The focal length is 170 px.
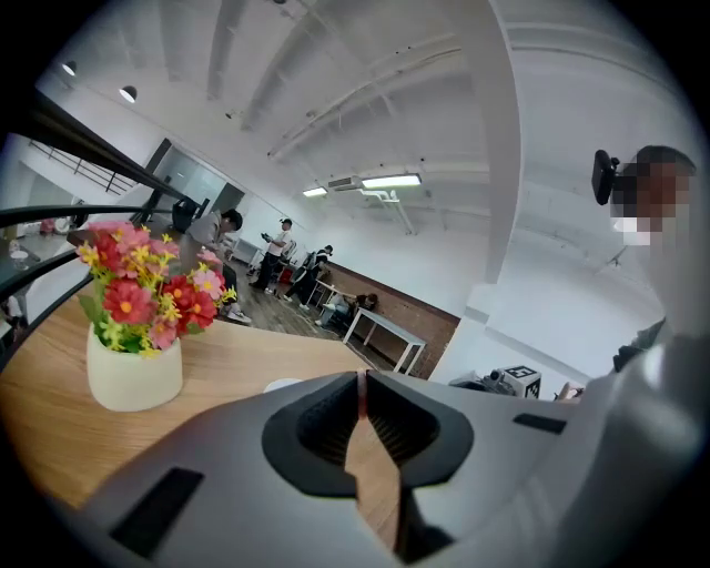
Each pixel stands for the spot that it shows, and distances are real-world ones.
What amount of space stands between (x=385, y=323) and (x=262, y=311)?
6.620 feet

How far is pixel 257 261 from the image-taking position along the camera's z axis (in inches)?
193.50

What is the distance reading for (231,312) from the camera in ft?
5.20

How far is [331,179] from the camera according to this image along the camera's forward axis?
4097 millimetres

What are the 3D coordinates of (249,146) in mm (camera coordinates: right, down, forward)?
(-3333, -4272, 3677)

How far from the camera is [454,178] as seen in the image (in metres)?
2.17

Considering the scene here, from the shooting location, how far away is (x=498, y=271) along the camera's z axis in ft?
6.13

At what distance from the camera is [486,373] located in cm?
208.6

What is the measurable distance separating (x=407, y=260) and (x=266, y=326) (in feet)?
9.82

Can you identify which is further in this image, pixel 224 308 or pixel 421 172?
pixel 421 172

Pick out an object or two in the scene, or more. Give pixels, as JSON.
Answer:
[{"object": "plate", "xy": [281, 384]}]

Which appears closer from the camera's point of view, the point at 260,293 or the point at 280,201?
the point at 260,293

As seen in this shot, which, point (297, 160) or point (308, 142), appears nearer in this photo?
point (308, 142)

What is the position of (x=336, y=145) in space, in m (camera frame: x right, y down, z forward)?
(-0.447, -2.925, 2.858)

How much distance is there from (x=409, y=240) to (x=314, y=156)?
10.327ft

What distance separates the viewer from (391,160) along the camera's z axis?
102.88 inches

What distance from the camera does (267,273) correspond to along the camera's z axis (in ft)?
10.50

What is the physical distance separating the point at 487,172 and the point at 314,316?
4147mm
